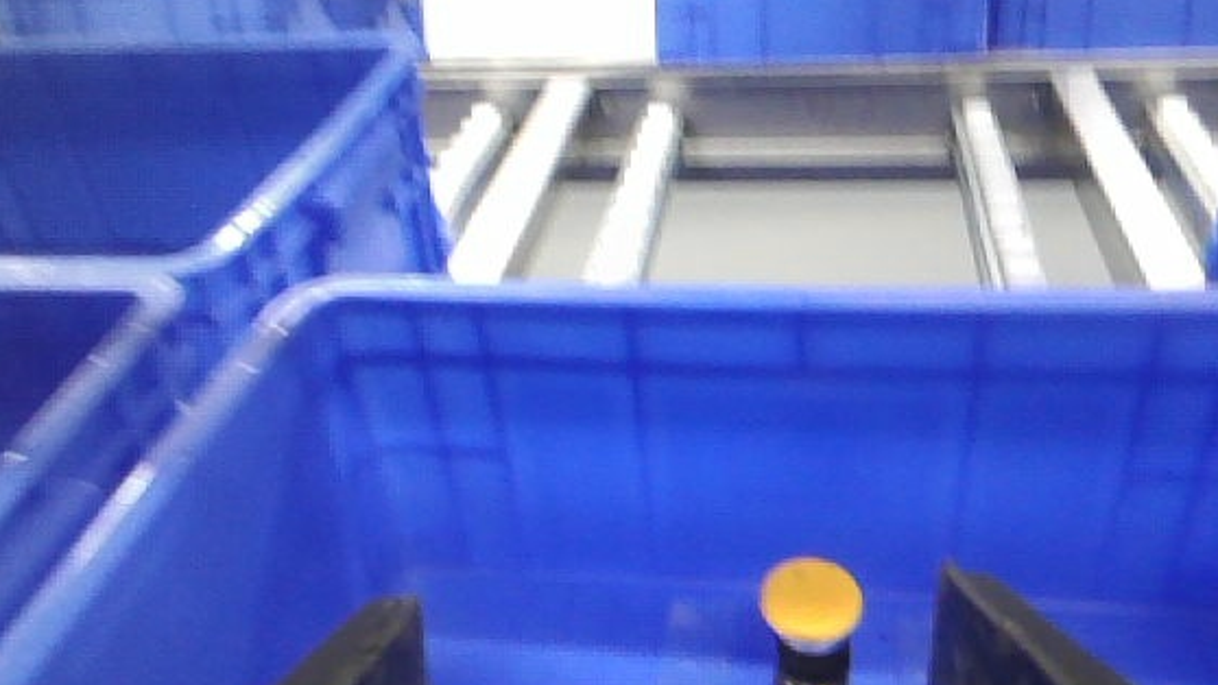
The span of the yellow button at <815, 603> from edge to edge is 3.8 centimetres.
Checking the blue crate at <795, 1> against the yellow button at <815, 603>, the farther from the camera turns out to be the blue crate.
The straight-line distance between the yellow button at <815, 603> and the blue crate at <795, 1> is 115.4 centimetres.
